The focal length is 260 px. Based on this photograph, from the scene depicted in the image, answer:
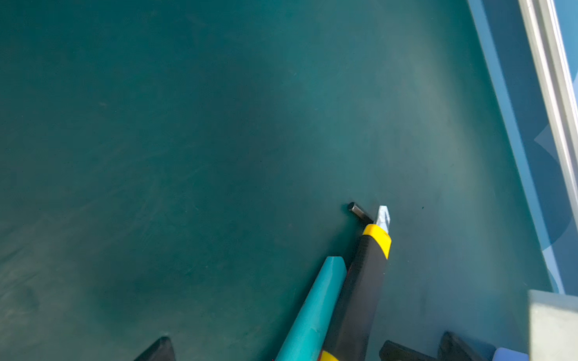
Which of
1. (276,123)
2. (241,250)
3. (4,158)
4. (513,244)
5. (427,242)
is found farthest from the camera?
(513,244)

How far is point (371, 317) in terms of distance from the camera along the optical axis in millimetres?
191

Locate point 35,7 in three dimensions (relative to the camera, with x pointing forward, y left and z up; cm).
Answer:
(13.2, 11.6, 7.5)

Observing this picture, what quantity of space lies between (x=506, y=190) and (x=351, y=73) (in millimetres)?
358

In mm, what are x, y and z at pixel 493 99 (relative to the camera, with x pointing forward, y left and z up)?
(406, -332, 122)

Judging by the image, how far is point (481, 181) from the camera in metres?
0.36

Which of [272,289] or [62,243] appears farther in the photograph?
[272,289]

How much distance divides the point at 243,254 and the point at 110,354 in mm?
77

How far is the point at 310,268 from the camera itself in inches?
7.61

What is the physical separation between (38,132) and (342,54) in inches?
8.25

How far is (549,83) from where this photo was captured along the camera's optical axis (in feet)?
1.22

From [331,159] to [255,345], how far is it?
136 mm

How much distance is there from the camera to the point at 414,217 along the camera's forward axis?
0.872 ft

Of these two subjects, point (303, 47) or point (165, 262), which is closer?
point (165, 262)

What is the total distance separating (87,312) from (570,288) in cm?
77.2

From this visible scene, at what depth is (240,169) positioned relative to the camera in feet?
0.57

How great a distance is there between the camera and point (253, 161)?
0.18 metres

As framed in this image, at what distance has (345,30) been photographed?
23.8 cm

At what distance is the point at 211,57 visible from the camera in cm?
17.2

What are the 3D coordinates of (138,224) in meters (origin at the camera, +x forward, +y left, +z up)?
(0.142, 0.078, -0.022)

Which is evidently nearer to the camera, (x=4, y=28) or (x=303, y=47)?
(x=4, y=28)

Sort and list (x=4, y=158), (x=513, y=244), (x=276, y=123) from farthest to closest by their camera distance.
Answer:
(x=513, y=244) > (x=276, y=123) > (x=4, y=158)

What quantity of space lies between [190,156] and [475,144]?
1.251 feet
